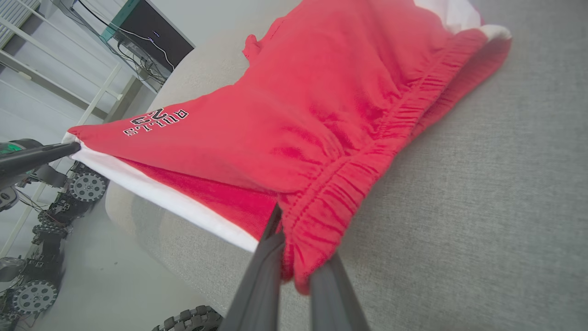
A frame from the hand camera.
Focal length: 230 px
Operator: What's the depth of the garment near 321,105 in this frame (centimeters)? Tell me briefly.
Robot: About 16.4 cm from the camera.
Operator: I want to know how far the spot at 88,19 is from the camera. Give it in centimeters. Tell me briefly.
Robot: Roughly 119.7 cm.
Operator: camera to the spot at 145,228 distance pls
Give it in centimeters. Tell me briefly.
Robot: Roughly 34.1 cm from the viewpoint.
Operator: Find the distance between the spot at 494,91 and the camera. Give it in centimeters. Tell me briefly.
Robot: Maybe 14.2 cm.
